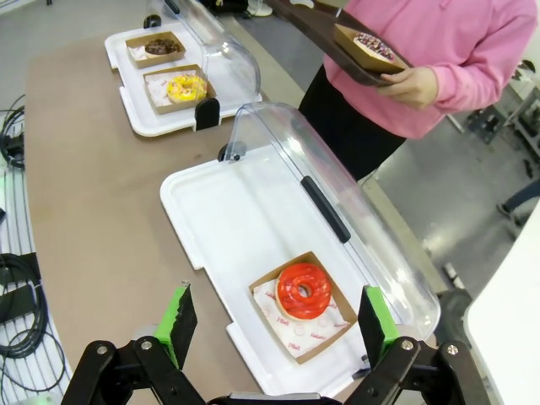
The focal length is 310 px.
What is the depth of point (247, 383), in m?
0.406
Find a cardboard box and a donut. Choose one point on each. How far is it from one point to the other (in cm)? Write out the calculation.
Cardboard box: pixel (348, 312), depth ≈ 47.5 cm
Donut: pixel (302, 278), depth ≈ 47.2 cm
Offset across the image ≈ 10.0 cm
Depth offset = 47.5 - 47.2 = 0.3 cm
Straight-line distance = √(offset across the image² + depth offset²) = √(10.0² + 0.3²) = 10.0 cm
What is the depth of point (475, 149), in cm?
263.4
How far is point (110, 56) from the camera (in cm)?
66.2
